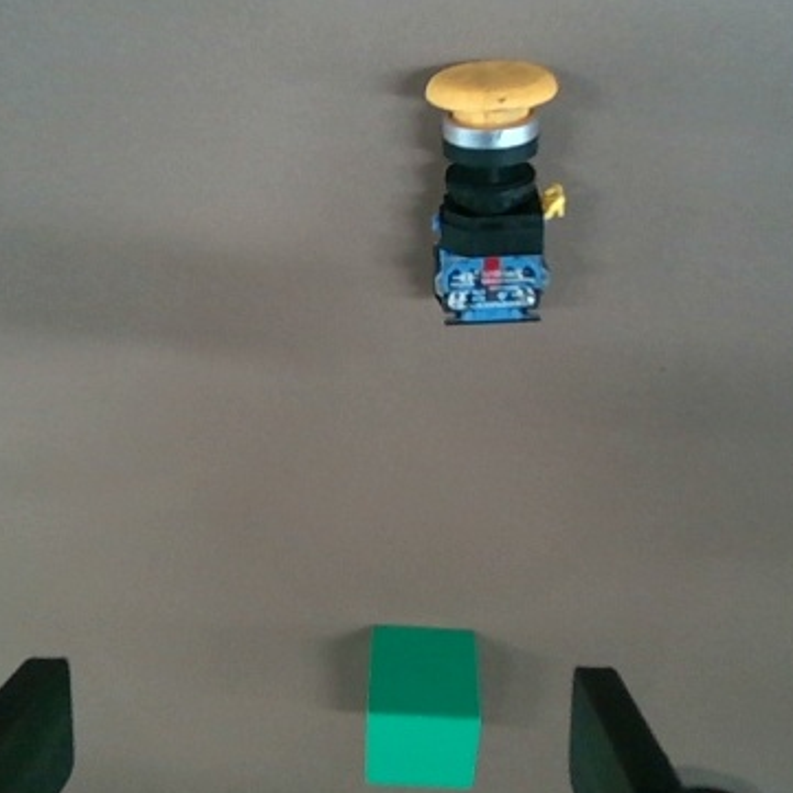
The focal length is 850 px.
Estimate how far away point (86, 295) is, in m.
0.317
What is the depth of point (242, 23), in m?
0.265
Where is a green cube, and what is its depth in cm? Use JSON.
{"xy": [420, 706], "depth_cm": 36.4}
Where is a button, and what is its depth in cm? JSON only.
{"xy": [490, 190], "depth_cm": 26.0}
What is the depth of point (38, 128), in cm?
28.5
